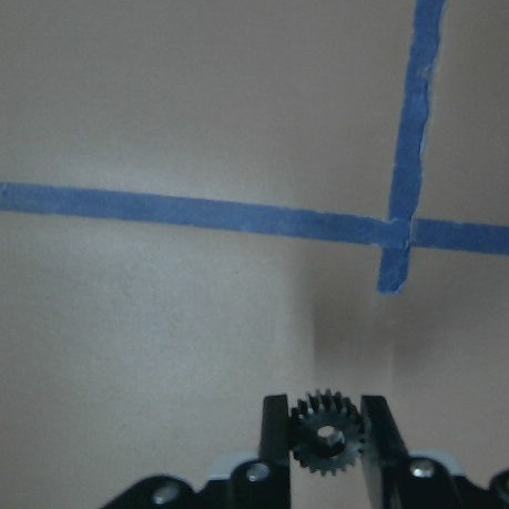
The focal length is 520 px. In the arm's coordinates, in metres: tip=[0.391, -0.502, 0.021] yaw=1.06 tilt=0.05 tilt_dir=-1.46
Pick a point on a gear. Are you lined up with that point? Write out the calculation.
Gear: pixel (326, 423)
Spot straight below the gripper: (324, 428)
Gap right in the picture ≈ 0.001 m
Gap up in the picture ≈ 0.007 m
Picture right, in the arm's axes = (cos(yaw), sin(yaw)) = (cos(1.06), sin(1.06)) = (0.489, 0.872)
Picture up, in the arm's axes = (-sin(yaw), cos(yaw)) = (-0.872, 0.489)
Move = gap right × picture right + gap up × picture up = 0.001 × (0.489, 0.872) + 0.007 × (-0.872, 0.489) = (-0.006, 0.004) m
Goal = tip + move = (0.391, -0.502) + (-0.006, 0.004) = (0.385, -0.498) m
Distance to move = √((-0.006)² + 0.004²) = 0.007 m
Lined up (within 0.02 m)? 0.007 < 0.02, so yes
